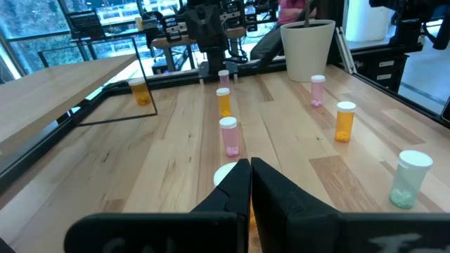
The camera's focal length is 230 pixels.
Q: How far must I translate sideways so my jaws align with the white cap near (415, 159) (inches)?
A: 6.9 to the right
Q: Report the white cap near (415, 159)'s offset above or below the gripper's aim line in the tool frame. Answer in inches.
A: 1.9 down
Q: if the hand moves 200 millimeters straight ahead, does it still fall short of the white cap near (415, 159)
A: No
